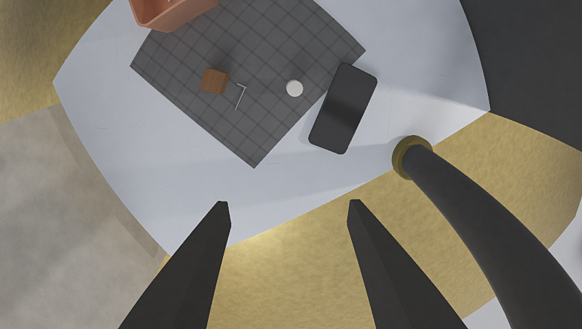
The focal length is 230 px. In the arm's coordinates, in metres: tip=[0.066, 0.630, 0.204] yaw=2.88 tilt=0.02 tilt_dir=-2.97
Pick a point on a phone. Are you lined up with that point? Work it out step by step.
Phone: pixel (342, 108)
Spot straight below the gripper: (284, 112)
Offset right in the picture ≈ 0.098 m
Offset up in the picture ≈ 0.009 m
Picture right, in the arm's axes = (cos(yaw), sin(yaw)) = (cos(2.88), sin(2.88)) = (-0.966, 0.259)
Picture up, in the arm's axes = (-sin(yaw), cos(yaw)) = (-0.259, -0.966)
Move = offset right * picture right + offset up * picture up = 0.098 * (-0.966, 0.259) + 0.009 * (-0.259, -0.966) = (-0.097, 0.017) m
New position = tip + move = (0.066, 0.630) + (-0.097, 0.017) = (-0.031, 0.647) m
Distance to move = sqrt((-0.097)^2 + 0.017^2) = 0.098 m
Lined up (within 0.02 m)? 0.098 >= 0.02, so no
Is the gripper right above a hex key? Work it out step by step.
Hex key: pixel (241, 94)
Spot straight below the gripper: (284, 112)
Offset right in the picture ≈ -0.070 m
Offset up in the picture ≈ 0.033 m
Picture right, in the arm's axes = (cos(yaw), sin(yaw)) = (cos(2.88), sin(2.88)) = (-0.966, 0.259)
Picture up, in the arm's axes = (-sin(yaw), cos(yaw)) = (-0.259, -0.966)
Move = offset right * picture right + offset up * picture up = -0.070 * (-0.966, 0.259) + 0.033 * (-0.259, -0.966) = (0.059, -0.050) m
New position = tip + move = (0.066, 0.630) + (0.059, -0.050) = (0.125, 0.580) m
Distance to move = sqrt(0.059^2 + (-0.050)^2) = 0.077 m
Lined up (within 0.02 m)? 0.077 >= 0.02, so no
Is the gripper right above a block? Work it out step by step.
Block: pixel (214, 80)
Spot straight below the gripper: (284, 112)
Offset right in the picture ≈ -0.106 m
Offset up in the picture ≈ 0.061 m
Picture right, in the arm's axes = (cos(yaw), sin(yaw)) = (cos(2.88), sin(2.88)) = (-0.966, 0.259)
Picture up, in the arm's axes = (-sin(yaw), cos(yaw)) = (-0.259, -0.966)
Move = offset right * picture right + offset up * picture up = -0.106 * (-0.966, 0.259) + 0.061 * (-0.259, -0.966) = (0.087, -0.086) m
New position = tip + move = (0.066, 0.630) + (0.087, -0.086) = (0.153, 0.544) m
Distance to move = sqrt(0.087^2 + (-0.086)^2) = 0.122 m
Lined up (within 0.02 m)? 0.122 >= 0.02, so no
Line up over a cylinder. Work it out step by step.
Cylinder: pixel (294, 88)
Spot straight below the gripper: (284, 112)
Offset right in the picture ≈ 0.015 m
Offset up in the picture ≈ 0.044 m
Picture right, in the arm's axes = (cos(yaw), sin(yaw)) = (cos(2.88), sin(2.88)) = (-0.966, 0.259)
Picture up, in the arm's axes = (-sin(yaw), cos(yaw)) = (-0.259, -0.966)
Move = offset right * picture right + offset up * picture up = 0.015 * (-0.966, 0.259) + 0.044 * (-0.259, -0.966) = (-0.026, -0.039) m
New position = tip + move = (0.066, 0.630) + (-0.026, -0.039) = (0.040, 0.591) m
Distance to move = sqrt((-0.026)^2 + (-0.039)^2) = 0.047 m
Lined up before moving (within 0.02 m)? 0.047 >= 0.02, so no
